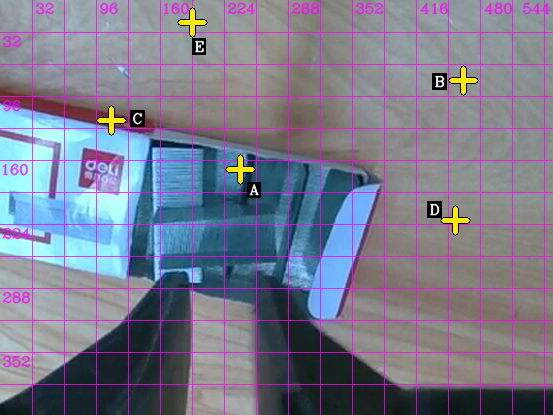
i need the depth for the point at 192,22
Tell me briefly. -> About 15.1 cm from the camera.
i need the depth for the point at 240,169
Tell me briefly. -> Around 15.7 cm.
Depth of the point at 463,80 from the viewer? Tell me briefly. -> Roughly 15.7 cm.
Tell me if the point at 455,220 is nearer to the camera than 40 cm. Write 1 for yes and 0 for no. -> 1
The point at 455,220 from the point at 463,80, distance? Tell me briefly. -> Just about 3.5 cm.
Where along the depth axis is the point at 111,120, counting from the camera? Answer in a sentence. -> The depth is 15.5 cm.
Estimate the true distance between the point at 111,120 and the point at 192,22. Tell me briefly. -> roughly 3.0 cm
